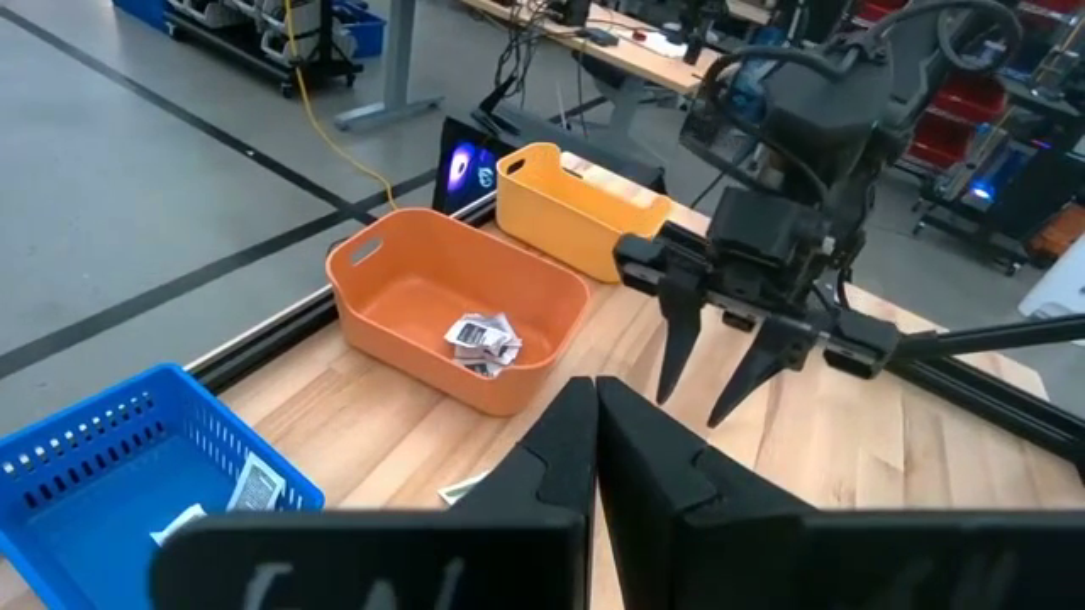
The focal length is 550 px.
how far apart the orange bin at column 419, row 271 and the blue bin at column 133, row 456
0.279 meters.
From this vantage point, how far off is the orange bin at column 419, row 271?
0.552 meters.
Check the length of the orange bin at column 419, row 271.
0.216 meters.
